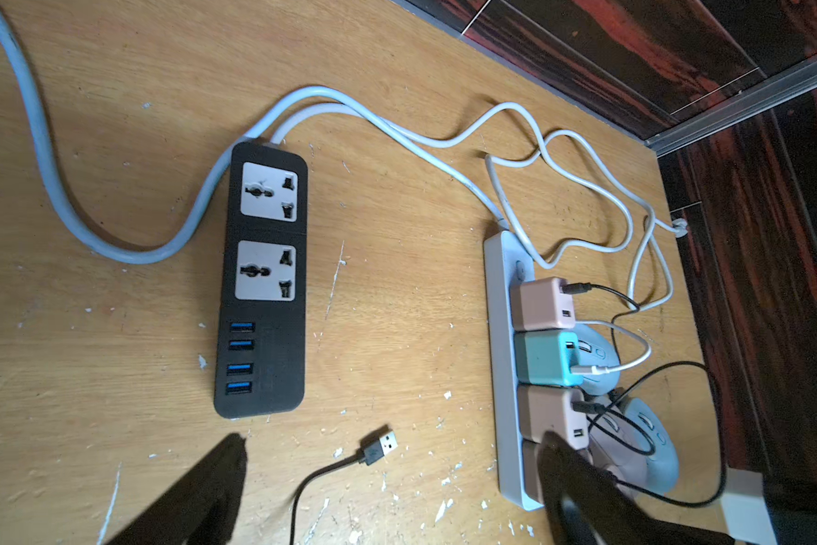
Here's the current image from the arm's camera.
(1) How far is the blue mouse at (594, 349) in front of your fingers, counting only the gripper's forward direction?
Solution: 7.7 inches
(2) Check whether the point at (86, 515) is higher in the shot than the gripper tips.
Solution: no
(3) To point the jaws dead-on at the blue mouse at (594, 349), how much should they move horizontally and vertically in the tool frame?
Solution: 8.6 inches right / 5.0 inches down
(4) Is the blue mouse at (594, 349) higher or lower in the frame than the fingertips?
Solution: higher
